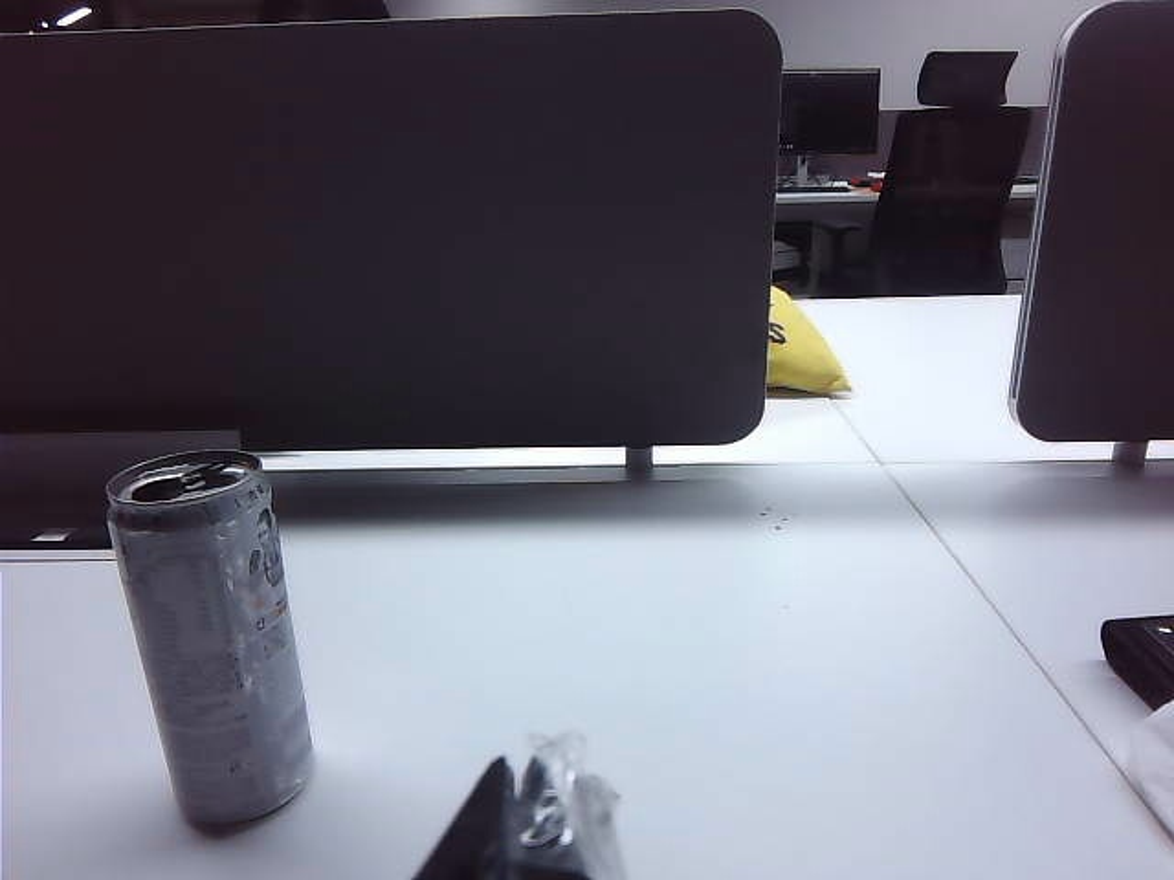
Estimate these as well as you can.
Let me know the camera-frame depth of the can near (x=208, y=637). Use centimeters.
Approximately 30.3 cm.

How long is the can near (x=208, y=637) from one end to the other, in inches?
Approximately 6.0 in.

